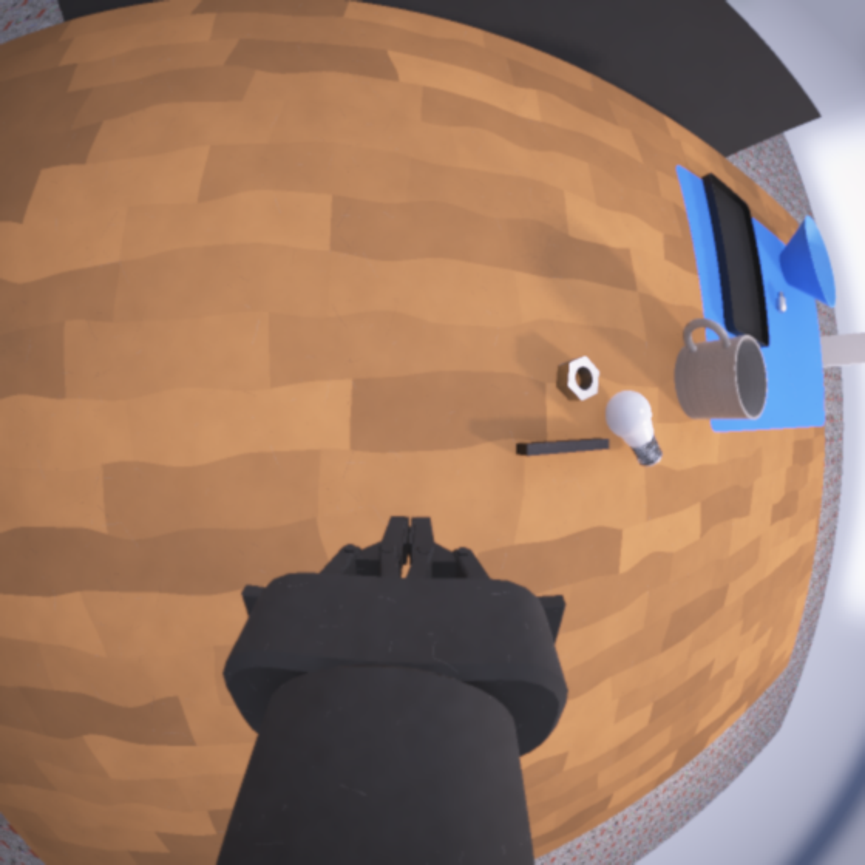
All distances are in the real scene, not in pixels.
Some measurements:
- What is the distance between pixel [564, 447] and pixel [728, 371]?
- 0.196m
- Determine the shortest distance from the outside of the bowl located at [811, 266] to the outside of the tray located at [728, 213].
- 0.115m
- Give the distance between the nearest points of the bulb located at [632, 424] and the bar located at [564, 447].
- 0.009m
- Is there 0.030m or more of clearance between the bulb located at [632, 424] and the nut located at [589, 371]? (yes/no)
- no
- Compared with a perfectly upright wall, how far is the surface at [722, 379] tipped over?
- 0°
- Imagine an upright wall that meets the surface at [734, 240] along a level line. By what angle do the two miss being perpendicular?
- 1°
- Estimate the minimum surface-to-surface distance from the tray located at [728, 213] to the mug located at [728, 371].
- 0.075m
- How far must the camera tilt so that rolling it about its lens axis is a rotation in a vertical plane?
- 69°
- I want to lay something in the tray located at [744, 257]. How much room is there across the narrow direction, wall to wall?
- 0.126m
